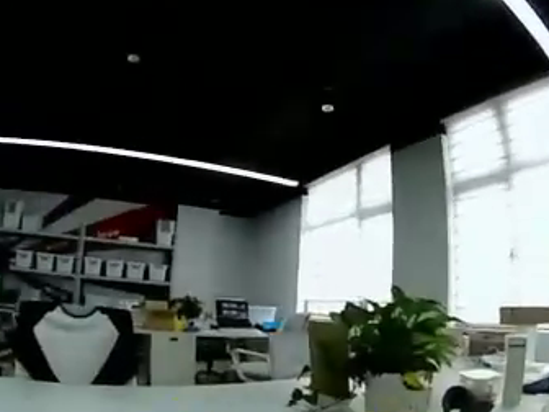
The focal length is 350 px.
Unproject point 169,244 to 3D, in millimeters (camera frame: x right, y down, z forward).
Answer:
(-1595, 543, 4999)

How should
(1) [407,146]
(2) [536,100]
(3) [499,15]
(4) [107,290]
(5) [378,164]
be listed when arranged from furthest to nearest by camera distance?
1. (4) [107,290]
2. (5) [378,164]
3. (1) [407,146]
4. (2) [536,100]
5. (3) [499,15]

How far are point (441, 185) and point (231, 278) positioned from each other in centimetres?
368.8

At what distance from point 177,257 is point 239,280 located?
1077 mm

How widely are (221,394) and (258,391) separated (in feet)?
0.445

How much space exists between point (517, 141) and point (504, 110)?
0.299m

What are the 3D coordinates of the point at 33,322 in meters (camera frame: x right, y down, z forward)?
(-0.852, 0.360, 0.929)

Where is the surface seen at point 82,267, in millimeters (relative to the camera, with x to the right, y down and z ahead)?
(-2780, 769, 4341)

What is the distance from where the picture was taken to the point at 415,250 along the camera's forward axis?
8.949 ft

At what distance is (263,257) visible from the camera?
17.580 feet

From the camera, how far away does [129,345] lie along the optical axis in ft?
3.520

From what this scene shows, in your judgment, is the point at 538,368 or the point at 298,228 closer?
the point at 538,368

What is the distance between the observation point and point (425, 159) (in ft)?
9.247

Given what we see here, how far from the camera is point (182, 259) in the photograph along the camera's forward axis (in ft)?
16.671

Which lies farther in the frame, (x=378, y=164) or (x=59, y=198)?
(x=59, y=198)

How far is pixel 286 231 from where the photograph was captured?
16.115 feet

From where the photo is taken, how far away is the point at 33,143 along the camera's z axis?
3.016 m

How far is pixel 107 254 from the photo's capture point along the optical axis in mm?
4631

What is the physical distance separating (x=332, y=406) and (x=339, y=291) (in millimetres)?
2858

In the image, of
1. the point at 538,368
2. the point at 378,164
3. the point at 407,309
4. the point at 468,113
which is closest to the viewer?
the point at 407,309

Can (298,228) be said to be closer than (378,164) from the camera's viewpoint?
No

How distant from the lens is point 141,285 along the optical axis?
4.635m

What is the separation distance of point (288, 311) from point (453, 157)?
296.8 cm
